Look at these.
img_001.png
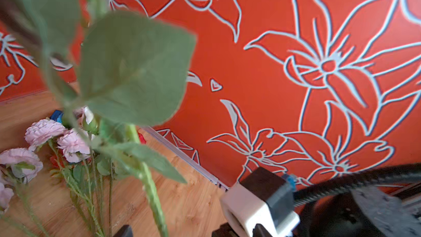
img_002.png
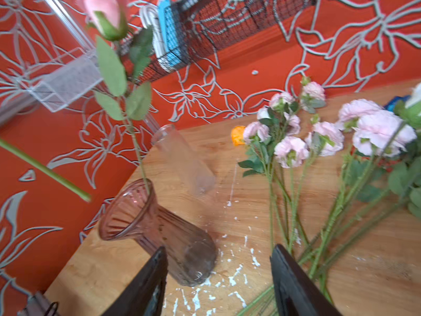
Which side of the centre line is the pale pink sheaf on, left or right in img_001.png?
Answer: left
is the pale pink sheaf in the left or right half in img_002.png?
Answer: right
